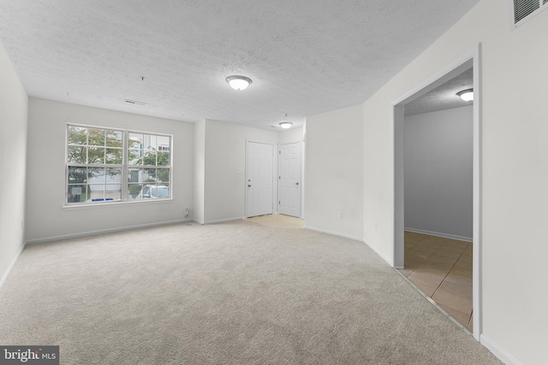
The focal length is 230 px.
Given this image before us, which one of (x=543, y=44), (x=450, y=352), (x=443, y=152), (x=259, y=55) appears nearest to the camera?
(x=543, y=44)

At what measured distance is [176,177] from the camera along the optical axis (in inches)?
225

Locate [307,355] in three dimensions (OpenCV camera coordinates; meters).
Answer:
(0.23, 1.19, 1.55)

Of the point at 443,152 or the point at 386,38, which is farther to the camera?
the point at 443,152

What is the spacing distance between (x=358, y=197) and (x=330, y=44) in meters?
2.77

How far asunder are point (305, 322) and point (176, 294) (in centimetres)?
134

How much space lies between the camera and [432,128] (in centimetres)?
482

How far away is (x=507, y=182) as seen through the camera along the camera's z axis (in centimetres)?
151

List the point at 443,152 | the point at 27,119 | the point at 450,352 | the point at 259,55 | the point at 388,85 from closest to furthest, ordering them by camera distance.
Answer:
the point at 450,352 → the point at 259,55 → the point at 388,85 → the point at 27,119 → the point at 443,152

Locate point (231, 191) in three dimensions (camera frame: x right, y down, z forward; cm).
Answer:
(-115, 23, 610)

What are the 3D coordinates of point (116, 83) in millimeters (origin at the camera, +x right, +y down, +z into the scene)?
(-2338, -1478, 3355)

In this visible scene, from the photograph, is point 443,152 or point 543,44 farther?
point 443,152

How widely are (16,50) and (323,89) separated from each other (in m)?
3.76

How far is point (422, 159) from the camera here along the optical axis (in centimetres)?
497

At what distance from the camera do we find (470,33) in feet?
6.00

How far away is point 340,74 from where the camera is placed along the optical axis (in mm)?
3035

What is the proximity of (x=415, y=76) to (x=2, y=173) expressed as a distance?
15.9 ft

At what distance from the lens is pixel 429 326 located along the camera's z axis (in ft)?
6.11

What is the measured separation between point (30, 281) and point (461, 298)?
4.69 metres

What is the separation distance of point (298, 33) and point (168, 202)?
191 inches

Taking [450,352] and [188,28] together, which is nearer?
[450,352]

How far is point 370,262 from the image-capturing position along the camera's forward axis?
3.20m

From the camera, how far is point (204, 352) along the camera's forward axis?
1.56m
